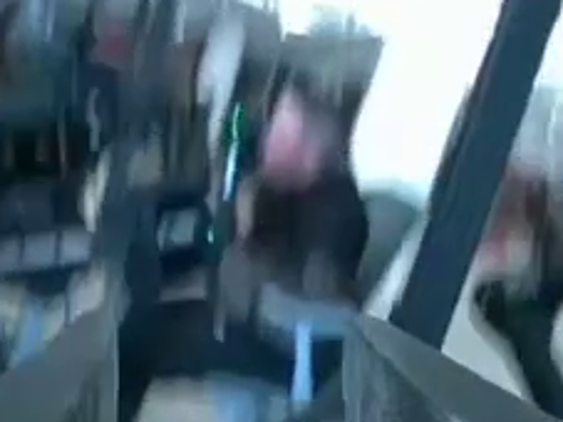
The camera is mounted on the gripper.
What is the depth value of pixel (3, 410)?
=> 7.3 centimetres
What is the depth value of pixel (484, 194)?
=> 61.3 centimetres
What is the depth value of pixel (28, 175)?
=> 41.3 centimetres
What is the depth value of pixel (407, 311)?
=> 63.9 centimetres
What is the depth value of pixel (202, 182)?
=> 44.2 centimetres
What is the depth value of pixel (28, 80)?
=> 42.2 centimetres
